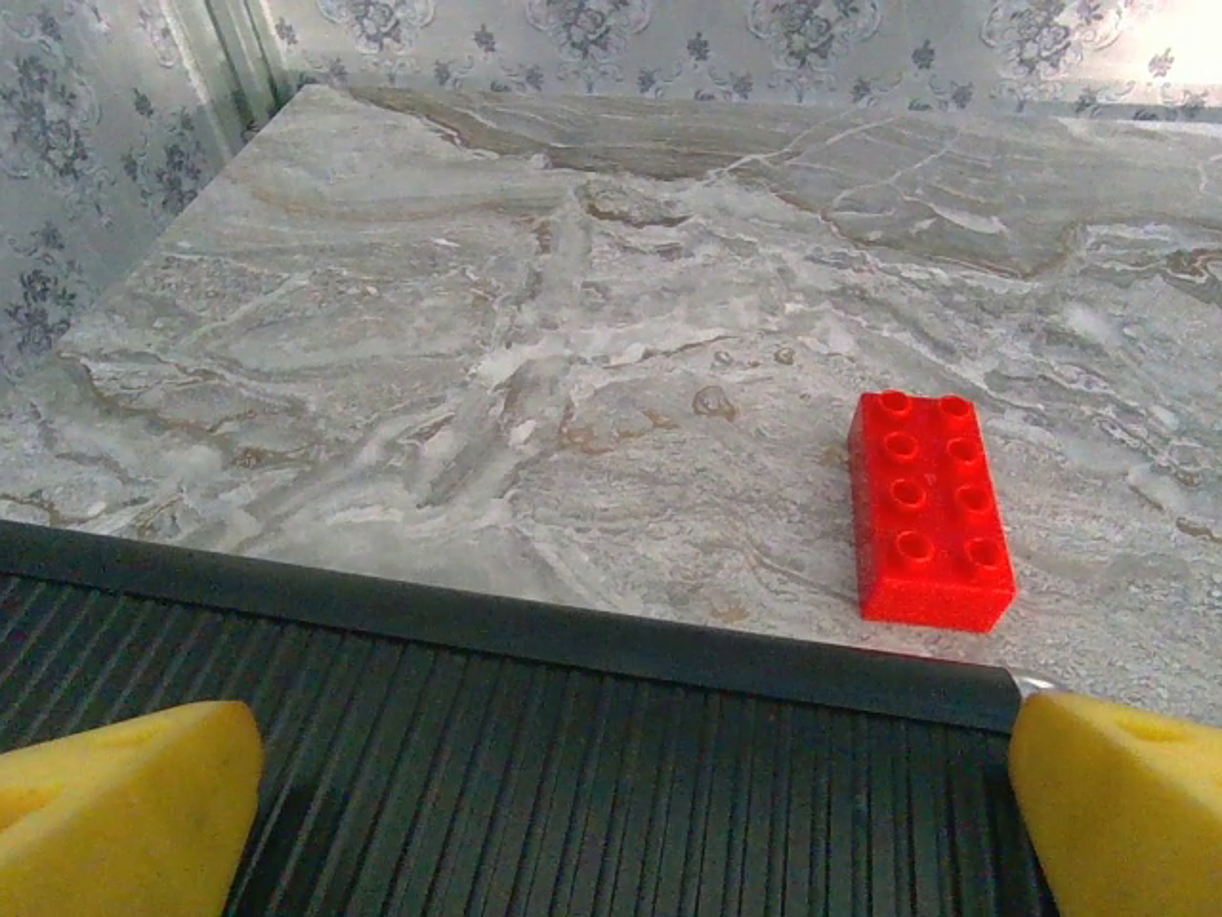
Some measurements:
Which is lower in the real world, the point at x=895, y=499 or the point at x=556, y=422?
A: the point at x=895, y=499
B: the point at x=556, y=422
B

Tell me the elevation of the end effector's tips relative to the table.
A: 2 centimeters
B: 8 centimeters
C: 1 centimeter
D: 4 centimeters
B

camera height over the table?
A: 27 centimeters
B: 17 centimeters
B

